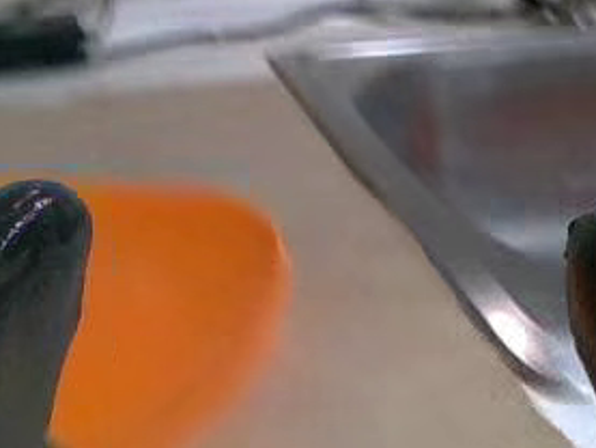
1. Say the depth of the point at [377, 410]. A rough figure will do.
About 280mm.
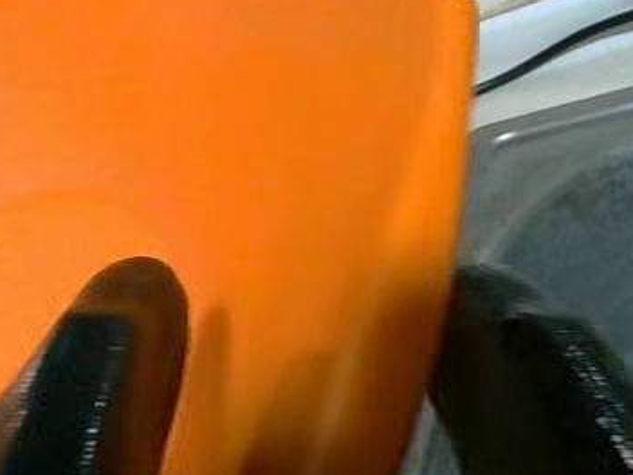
2. Say the depth of the point at [588, 418]. A rough figure will do.
About 68mm.
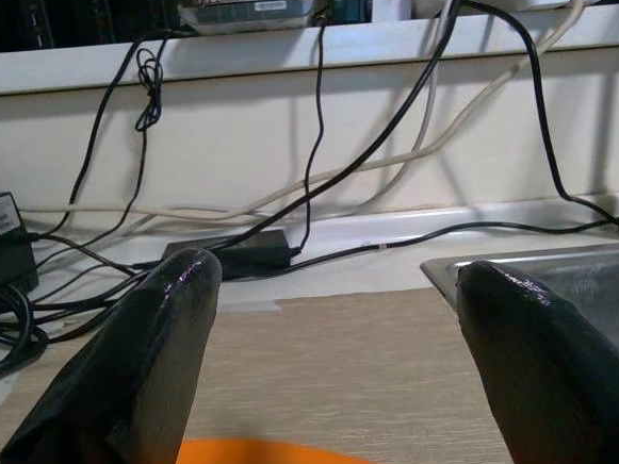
3. Say the depth of the point at [516, 461]. A rough figure will do.
About 78mm.
